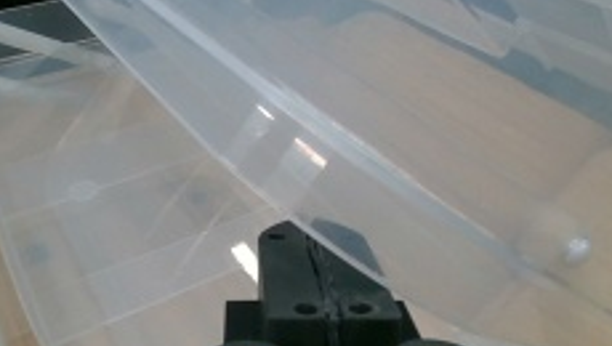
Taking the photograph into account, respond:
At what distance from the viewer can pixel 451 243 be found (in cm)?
9.7

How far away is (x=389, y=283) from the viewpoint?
0.314ft

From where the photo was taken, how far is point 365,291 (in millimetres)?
88

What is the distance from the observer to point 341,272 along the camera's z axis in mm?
93

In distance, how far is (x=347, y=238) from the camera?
0.097 metres

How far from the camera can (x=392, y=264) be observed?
0.315ft

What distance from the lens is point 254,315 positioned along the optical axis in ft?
0.286

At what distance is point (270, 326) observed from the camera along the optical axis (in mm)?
78

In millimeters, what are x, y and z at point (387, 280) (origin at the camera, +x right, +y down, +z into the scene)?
(13, 18, 96)

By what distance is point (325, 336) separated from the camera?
0.079 m
